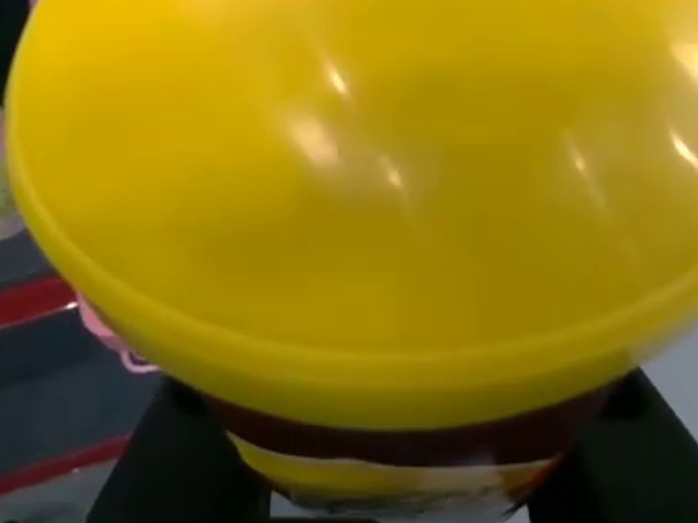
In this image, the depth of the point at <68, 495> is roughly 96 cm.
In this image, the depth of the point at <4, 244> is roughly 59 cm.
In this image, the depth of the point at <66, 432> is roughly 91 cm.
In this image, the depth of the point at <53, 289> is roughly 59 cm.
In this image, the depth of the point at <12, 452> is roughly 89 cm.
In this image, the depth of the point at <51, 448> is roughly 90 cm.
